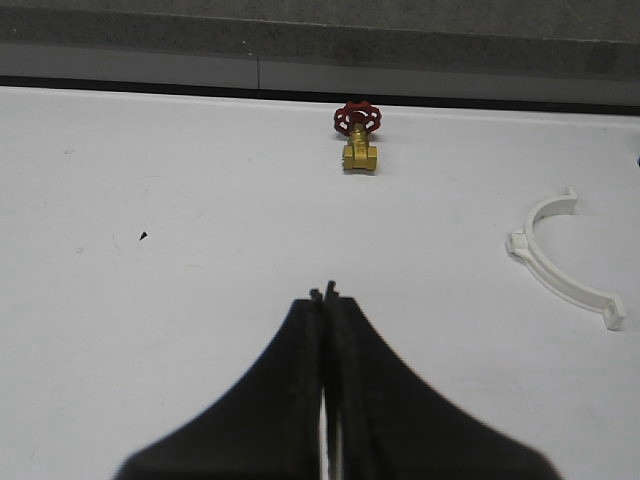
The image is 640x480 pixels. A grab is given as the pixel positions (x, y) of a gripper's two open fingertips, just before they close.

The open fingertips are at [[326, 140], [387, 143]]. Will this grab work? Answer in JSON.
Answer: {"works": true}

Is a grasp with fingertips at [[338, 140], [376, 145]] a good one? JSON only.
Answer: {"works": true}

